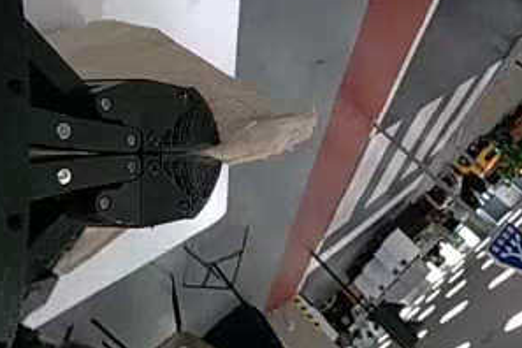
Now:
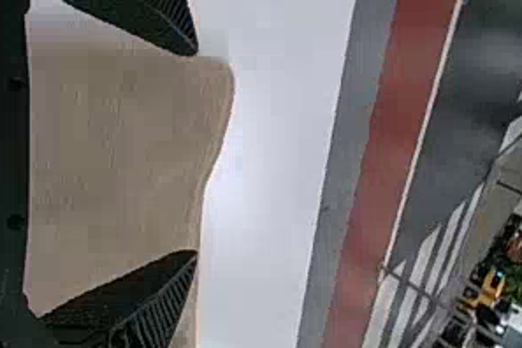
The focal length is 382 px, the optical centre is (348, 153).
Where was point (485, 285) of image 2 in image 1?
[480, 157]
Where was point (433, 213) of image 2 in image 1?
[438, 82]
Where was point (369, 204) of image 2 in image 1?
[368, 63]
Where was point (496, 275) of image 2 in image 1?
[493, 150]
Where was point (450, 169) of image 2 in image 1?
[466, 40]
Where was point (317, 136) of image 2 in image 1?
[220, 3]
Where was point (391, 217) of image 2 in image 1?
[390, 78]
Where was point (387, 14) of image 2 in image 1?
out of view
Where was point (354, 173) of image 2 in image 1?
[353, 29]
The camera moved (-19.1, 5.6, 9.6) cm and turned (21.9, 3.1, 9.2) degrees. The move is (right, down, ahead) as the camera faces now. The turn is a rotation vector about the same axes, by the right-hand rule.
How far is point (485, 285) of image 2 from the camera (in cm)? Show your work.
Match in image 1: (480, 157)
Lens distortion: small
Corrected for the turn = (480, 157) rotated by (-21.9, -3.1, -9.2) degrees = (477, 287)
Disparity in x = 477 − 485 = -8 px, too small to triangulate
Estimated depth ≈ 881.2 cm
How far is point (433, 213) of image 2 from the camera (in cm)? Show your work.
Match in image 1: (438, 82)
Lens distortion: small
Corrected for the turn = (438, 82) rotated by (-21.9, -3.1, -9.2) degrees = (415, 217)
Disparity in x = 415 − 433 = -18 px
Pixels from centre = 415 − 348 = 67 px
Depth = (focal length × move right − pixels from centre × move ahead) / disparity = (382 × (-19.1) − 67 × 9.6) / (-18) = (-7296.2 − 643.2) / (-18) = -7939.4 / (-18) = 441.1 cm
